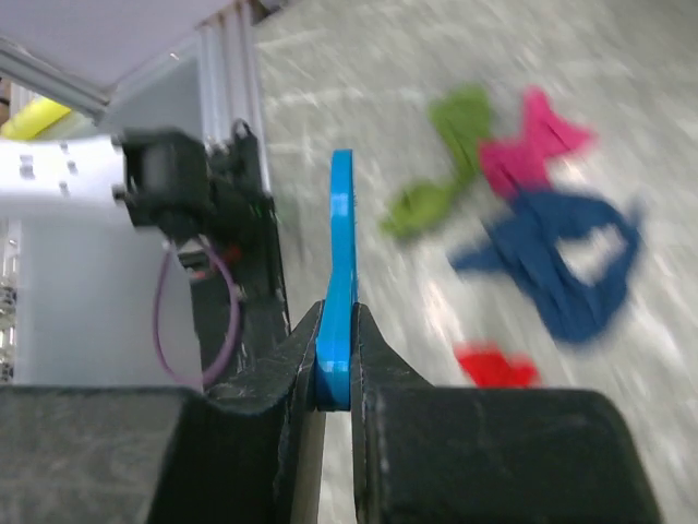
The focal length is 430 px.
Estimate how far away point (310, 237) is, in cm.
44.7
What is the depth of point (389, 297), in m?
0.395
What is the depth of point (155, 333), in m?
0.520
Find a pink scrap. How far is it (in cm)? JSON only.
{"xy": [513, 164], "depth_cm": 35.6}
